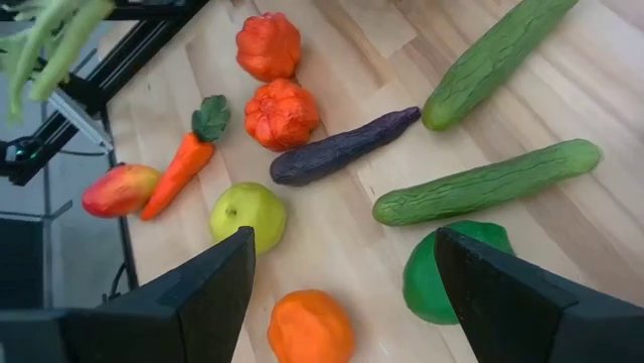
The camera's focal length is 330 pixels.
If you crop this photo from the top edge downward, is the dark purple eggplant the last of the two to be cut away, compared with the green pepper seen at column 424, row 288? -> no
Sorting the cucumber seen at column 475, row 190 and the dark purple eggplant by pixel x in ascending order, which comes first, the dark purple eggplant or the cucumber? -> the dark purple eggplant
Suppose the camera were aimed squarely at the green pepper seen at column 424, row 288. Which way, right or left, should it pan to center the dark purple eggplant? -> left
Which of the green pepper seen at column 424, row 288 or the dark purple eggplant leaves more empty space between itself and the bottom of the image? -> the dark purple eggplant
